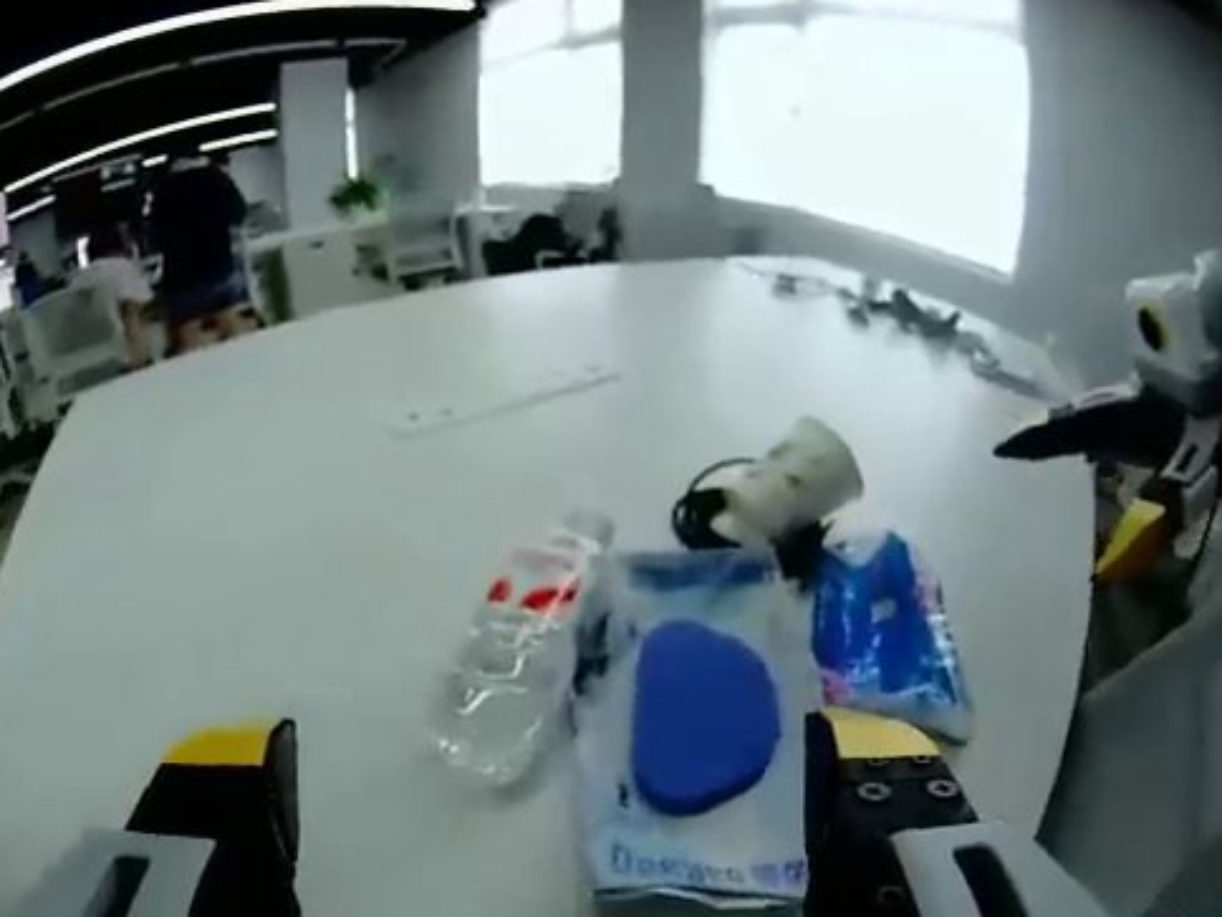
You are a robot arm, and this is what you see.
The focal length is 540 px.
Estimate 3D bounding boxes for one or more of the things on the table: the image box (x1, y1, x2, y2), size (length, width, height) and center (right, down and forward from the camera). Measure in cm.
1. clear plastic bottle: [434, 510, 614, 786], [13.4, 5.3, 5.6], [-3.5, 9.2, 25.4] cm

